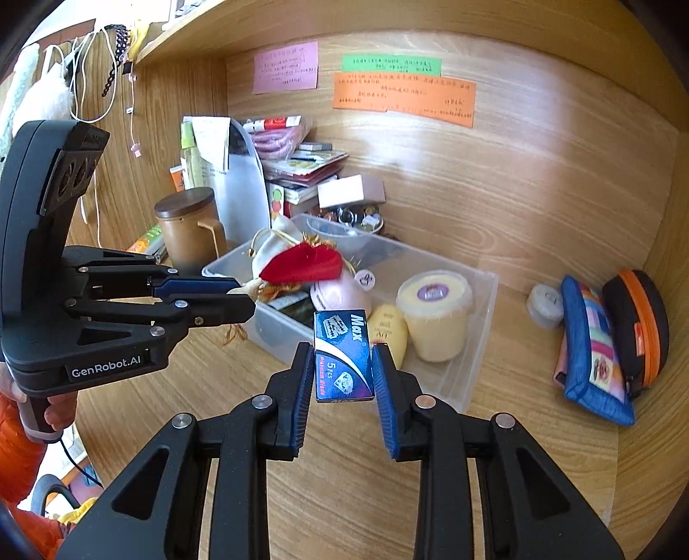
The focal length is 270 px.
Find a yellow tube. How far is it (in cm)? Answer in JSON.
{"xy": [386, 322], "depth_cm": 25.3}
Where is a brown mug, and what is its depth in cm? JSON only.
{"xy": [192, 228], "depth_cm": 29.4}
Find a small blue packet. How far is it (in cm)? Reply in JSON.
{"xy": [340, 333], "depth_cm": 13.0}
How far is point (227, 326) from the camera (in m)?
0.282
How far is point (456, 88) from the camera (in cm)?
24.2
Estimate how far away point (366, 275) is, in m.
0.258
